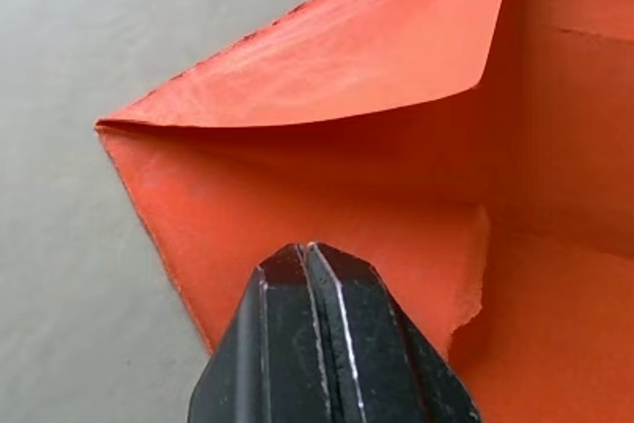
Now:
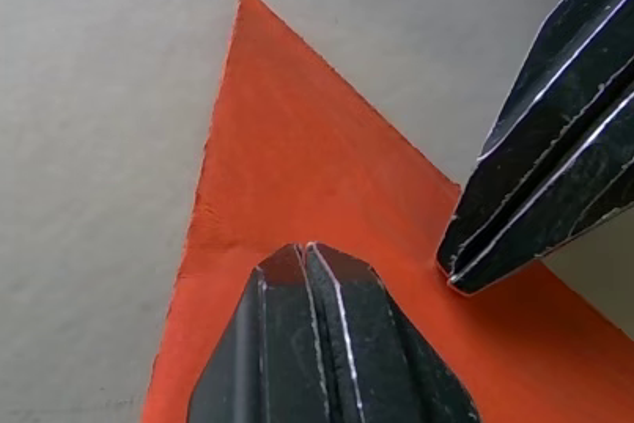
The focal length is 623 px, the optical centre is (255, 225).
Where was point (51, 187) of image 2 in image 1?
[1, 300]
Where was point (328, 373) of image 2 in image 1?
on the gripper
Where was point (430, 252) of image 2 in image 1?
hidden
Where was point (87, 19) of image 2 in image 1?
[37, 102]
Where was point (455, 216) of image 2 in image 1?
moved
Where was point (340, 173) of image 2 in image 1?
hidden
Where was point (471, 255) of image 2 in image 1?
moved
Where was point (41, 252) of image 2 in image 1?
out of view
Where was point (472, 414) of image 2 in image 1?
on the gripper
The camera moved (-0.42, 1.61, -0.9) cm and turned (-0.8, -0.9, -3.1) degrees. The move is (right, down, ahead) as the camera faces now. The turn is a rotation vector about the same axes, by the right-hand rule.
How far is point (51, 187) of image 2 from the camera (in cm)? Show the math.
Same point in image 1: (1, 300)
Lens distortion: small
With the camera's turn undone = (1, 300) rotated by (0.8, 0.9, 3.1) degrees = (9, 277)
Shift in y = 277 - 187 = 90 px
Pixels from centre = 277 - 225 = 52 px
Depth = (focal length * move down - pixels from centre * move ahead) / shift = (623 * 1.61 - 52 * (-0.9)) / 90 = (1003.03 - (-46.8)) / 90 = 1049.83 / 90 = 11.7 cm
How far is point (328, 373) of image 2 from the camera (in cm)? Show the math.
Same point in image 1: it moves with the camera, so can't triangulate
Depth by eye: about 6.3 cm
